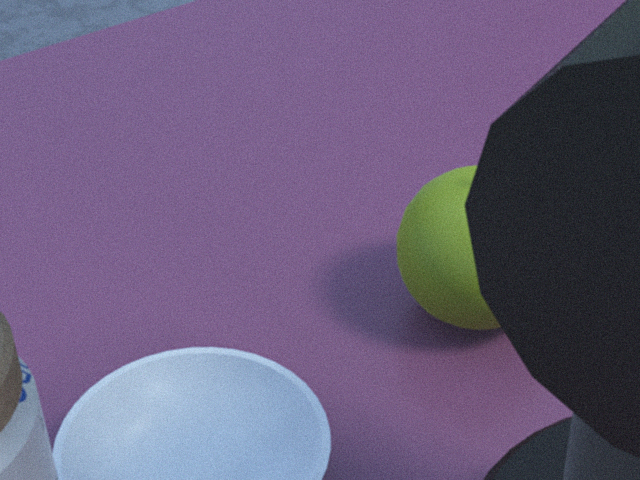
Relative to the point at (514,105), the point at (201,287) is further back by 27 cm.
The depth of the point at (506,155) is 24 cm.
The distance between the lens and the point at (269,346) is 48 cm.
Between the point at (623,462) and the point at (261,169), the one lying at greater depth is the point at (261,169).
The real-world distance between the point at (261,169) and the point at (201,287) is approximately 9 cm.
The point at (183,271) appears at a camera distance of 52 cm.
